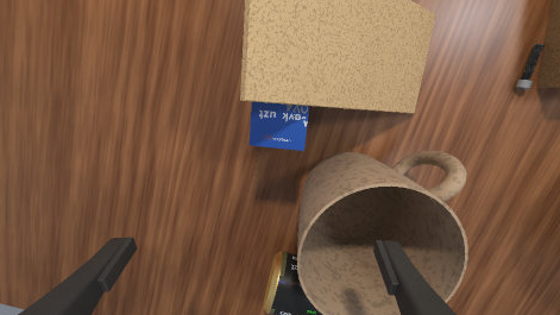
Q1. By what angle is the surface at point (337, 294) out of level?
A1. 88 deg

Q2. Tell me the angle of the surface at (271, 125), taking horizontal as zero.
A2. 0 deg

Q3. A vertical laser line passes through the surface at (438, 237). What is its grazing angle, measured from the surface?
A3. 2 deg

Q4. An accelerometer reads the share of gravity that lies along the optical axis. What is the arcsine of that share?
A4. 78 deg

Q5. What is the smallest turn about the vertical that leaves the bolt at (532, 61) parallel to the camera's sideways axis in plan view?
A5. 80 deg

